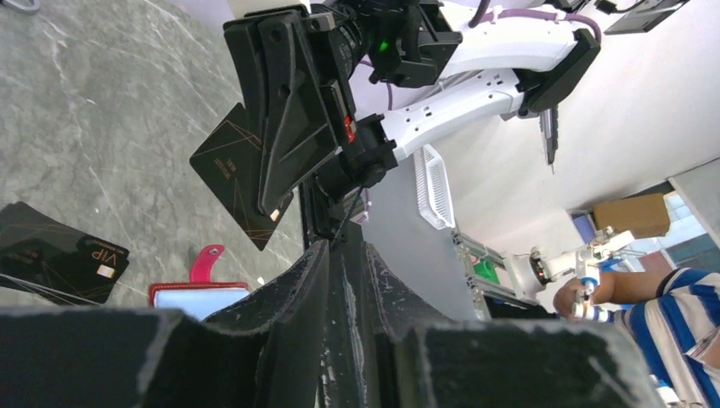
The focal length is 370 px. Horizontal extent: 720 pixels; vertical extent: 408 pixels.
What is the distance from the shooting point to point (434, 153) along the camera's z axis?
105.3 centimetres

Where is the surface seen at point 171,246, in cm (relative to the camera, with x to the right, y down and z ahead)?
(-19.2, 4.2, 37.4)

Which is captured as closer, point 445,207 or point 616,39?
point 445,207

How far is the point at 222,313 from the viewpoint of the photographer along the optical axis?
7.7 cm

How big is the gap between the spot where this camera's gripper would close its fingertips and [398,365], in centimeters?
10.4

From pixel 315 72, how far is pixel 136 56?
341mm

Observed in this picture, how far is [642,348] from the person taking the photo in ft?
3.29

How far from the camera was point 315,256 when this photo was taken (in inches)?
4.84

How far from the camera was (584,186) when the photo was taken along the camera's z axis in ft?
6.67

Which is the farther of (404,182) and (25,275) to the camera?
(404,182)

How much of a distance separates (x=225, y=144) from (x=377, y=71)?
17.2 centimetres

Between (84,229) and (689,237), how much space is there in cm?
286.9

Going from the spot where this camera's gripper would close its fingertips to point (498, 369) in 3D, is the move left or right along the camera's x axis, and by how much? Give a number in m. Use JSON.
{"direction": "right", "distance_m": 0.018}

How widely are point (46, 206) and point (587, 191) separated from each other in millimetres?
2404

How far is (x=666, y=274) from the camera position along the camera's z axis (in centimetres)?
107.2

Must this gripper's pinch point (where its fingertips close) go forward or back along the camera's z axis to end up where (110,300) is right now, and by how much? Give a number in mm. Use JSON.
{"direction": "forward", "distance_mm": 161}

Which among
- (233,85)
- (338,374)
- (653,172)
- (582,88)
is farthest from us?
(653,172)

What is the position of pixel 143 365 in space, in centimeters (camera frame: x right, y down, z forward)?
(-1.9, 1.4, 3.2)

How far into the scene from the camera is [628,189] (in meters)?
2.23

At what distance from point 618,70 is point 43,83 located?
1513 millimetres

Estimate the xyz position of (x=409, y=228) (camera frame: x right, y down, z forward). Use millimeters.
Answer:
(110, 47, 795)

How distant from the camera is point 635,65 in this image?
1222 mm

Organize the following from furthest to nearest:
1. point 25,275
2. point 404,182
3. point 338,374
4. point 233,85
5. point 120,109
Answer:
1. point 404,182
2. point 233,85
3. point 338,374
4. point 120,109
5. point 25,275

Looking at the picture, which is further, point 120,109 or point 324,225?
point 324,225

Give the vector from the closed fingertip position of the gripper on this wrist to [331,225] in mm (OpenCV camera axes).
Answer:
(-37, 13, 423)

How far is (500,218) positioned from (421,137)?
187.4 cm

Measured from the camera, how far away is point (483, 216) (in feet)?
7.00
